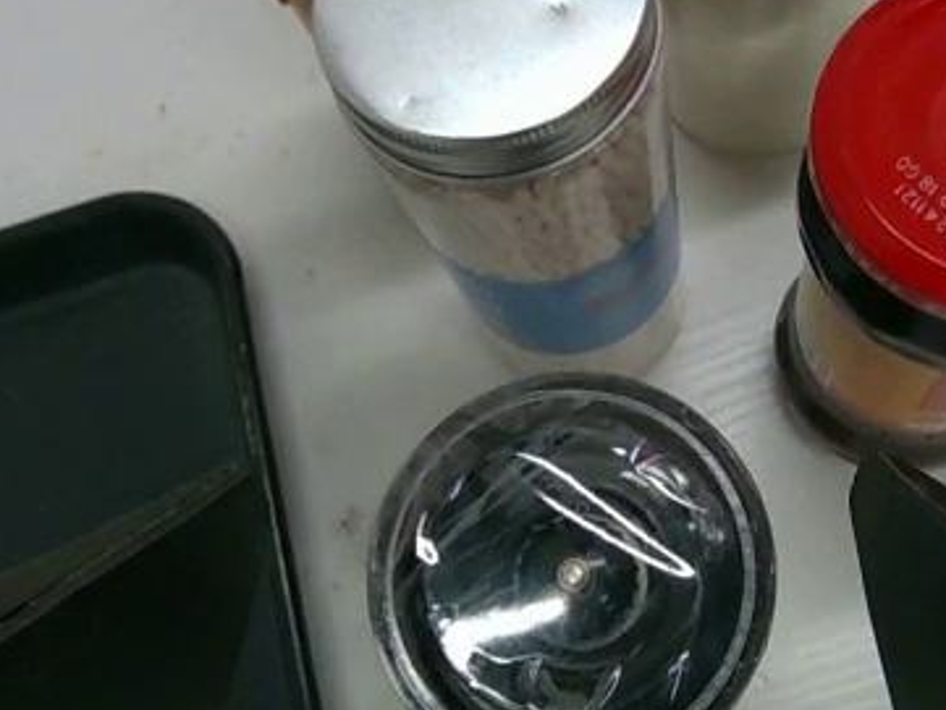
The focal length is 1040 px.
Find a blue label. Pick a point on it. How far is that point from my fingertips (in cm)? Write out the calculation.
Where the fingertips would meet: at (554, 486), depth ≈ 14.9 cm
Blue label: at (575, 315), depth ≈ 23.2 cm
Ahead = object depth - fingertip depth = 23.2 - 14.9 = 8.3 cm
Right of the fingertips ≈ 0.2 cm
Down from the fingertips ≈ -2.8 cm
Distance = √(ahead² + right² + down²) = √(8.3² + 0.2² + (-2.8)²) = 8.8 cm
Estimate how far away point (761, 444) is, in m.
0.289
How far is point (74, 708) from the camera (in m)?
0.095
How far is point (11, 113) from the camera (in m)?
0.355
